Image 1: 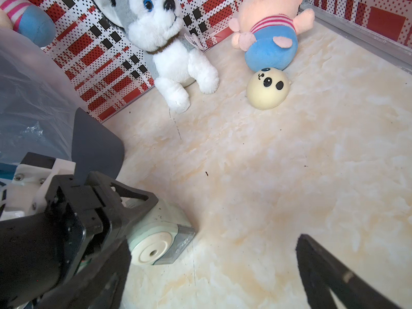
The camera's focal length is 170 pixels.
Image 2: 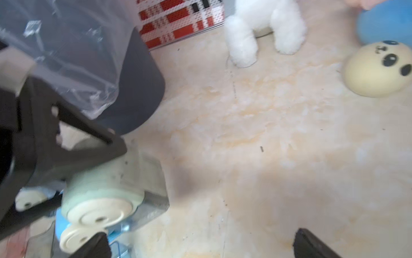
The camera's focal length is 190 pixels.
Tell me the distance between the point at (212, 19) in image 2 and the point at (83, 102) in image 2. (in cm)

42.2 centimetres

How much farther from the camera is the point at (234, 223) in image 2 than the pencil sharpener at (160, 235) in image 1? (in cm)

3.0 centimetres

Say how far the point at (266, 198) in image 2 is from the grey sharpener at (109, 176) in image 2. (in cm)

17.8 centimetres

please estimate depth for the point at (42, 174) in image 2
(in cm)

9.9 centimetres

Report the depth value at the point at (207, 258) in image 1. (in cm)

23.4 centimetres

